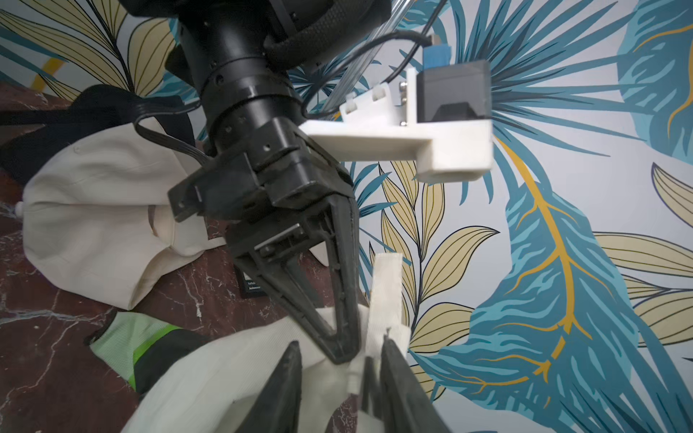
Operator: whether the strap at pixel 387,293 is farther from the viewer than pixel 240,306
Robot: no
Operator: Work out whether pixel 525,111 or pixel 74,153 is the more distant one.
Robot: pixel 525,111
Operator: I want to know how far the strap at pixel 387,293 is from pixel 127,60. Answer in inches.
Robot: about 26.4 inches
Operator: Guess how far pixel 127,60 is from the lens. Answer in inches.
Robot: about 19.3 inches
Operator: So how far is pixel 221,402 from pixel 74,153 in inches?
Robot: about 12.1 inches
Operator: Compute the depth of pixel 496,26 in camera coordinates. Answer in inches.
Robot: about 21.3 inches
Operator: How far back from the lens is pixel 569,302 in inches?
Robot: about 17.2 inches
